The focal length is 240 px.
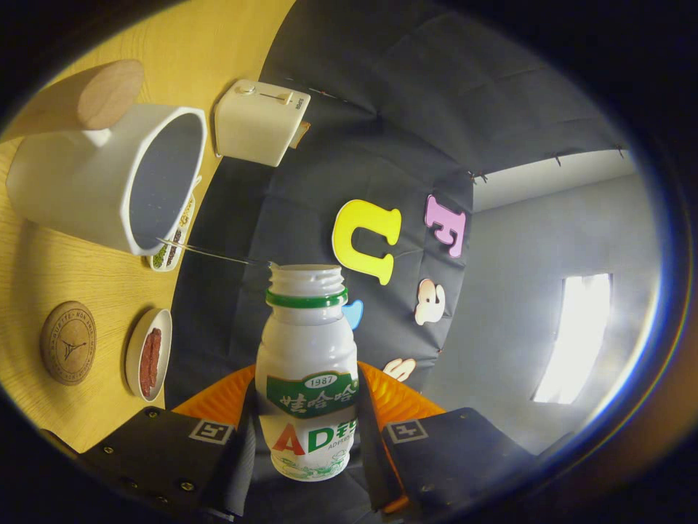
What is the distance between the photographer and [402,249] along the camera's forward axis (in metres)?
1.082

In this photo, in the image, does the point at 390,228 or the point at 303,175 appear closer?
the point at 303,175

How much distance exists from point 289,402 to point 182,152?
155 mm

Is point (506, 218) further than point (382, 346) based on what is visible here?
Yes

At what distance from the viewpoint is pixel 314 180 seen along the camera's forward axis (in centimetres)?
86.7

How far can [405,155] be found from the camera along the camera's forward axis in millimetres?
1167

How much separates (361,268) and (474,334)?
1.499 meters

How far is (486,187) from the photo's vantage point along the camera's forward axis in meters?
1.947

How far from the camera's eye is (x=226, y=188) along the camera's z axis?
68.5cm

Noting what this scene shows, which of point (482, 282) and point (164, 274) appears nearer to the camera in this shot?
point (164, 274)

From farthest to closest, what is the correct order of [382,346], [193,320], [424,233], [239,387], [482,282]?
[482,282]
[424,233]
[382,346]
[193,320]
[239,387]

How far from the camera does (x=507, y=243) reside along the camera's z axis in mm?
1922

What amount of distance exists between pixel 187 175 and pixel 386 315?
3.302ft

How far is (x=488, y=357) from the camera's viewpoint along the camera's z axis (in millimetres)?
1576

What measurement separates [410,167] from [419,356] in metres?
1.163

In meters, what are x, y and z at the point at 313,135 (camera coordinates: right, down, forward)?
(-0.131, -0.621, 0.880)

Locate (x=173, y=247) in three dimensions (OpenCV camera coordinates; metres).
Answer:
(-0.304, -0.034, 0.335)

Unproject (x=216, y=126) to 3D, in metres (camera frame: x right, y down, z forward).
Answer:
(-0.248, -0.319, 0.347)

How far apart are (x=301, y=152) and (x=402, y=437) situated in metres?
0.991

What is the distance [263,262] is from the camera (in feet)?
2.402

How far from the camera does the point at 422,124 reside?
3.774ft

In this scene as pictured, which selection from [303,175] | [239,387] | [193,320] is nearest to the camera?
[239,387]

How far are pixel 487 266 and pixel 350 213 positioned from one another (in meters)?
1.700
